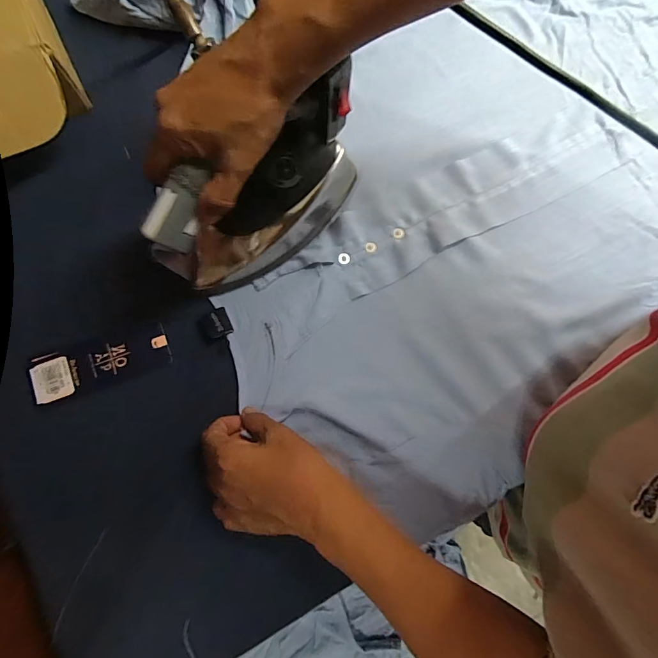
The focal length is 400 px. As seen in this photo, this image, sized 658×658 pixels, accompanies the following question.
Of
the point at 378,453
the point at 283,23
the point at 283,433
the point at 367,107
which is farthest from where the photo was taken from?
the point at 367,107

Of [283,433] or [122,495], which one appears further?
[122,495]

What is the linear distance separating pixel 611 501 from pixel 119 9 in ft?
1.89

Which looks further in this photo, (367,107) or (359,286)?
(367,107)

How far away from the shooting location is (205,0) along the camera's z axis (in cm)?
39.5

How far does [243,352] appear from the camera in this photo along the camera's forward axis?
14.06 inches

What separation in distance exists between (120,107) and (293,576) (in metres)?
0.49

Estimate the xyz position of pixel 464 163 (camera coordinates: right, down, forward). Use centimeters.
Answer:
(13.6, -16.5, 39.7)

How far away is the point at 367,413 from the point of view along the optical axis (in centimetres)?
34.4

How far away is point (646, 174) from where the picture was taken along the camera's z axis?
394mm

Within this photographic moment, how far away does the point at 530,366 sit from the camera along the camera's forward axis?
35.3 cm

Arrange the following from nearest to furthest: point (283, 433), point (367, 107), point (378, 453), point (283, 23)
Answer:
point (283, 23) < point (283, 433) < point (378, 453) < point (367, 107)

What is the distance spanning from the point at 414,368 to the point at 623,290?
8.18 inches

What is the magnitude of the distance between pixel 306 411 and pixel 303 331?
0.236 ft

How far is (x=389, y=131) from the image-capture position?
1.338 feet

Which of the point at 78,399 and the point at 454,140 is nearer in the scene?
the point at 78,399

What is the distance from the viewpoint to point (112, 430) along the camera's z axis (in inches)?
13.77

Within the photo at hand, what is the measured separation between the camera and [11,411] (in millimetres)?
340

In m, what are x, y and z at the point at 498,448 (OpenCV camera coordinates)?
(0.144, 0.101, 0.336)

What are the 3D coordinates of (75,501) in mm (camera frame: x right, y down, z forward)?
(-215, 147, 338)

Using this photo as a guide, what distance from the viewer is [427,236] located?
1.243 feet

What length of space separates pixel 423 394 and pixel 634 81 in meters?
0.40

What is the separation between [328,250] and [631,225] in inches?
11.53
